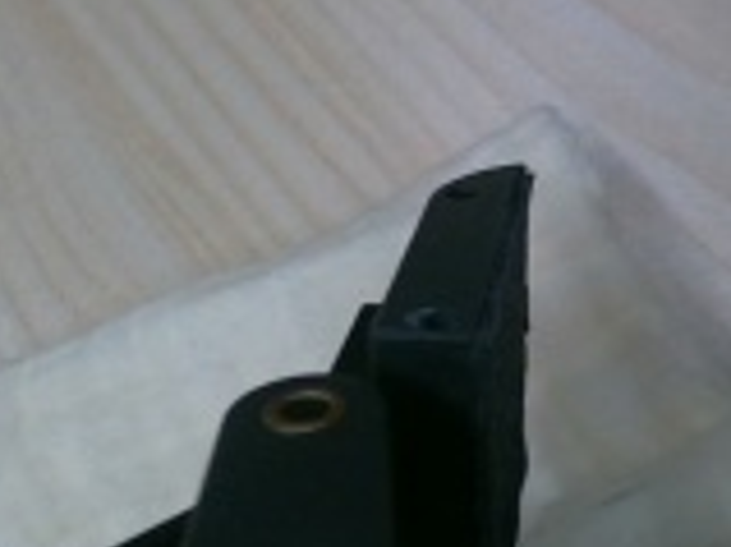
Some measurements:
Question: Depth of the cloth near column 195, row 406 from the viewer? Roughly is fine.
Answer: 15 centimeters

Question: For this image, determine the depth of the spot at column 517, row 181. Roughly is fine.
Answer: 10 centimeters

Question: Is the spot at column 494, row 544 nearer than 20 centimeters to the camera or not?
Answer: yes

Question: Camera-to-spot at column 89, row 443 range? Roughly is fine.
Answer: 15 centimeters

